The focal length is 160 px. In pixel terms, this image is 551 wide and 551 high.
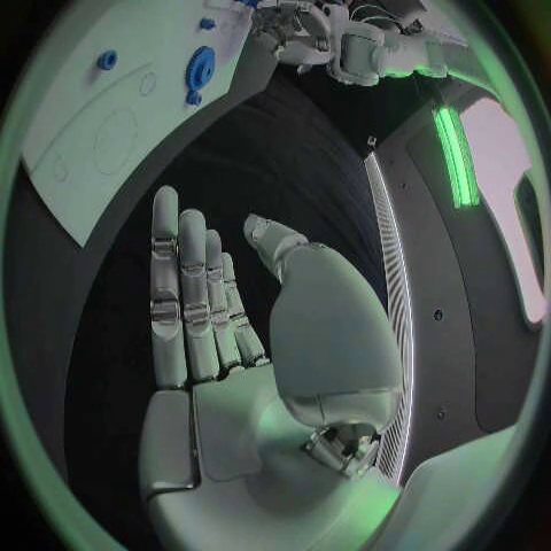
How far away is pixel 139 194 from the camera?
200 millimetres

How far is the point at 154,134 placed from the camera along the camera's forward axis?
5.96 inches

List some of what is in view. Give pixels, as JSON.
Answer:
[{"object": "gear", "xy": [201, 69]}, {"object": "board", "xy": [69, 138]}]

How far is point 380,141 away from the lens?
2.007m
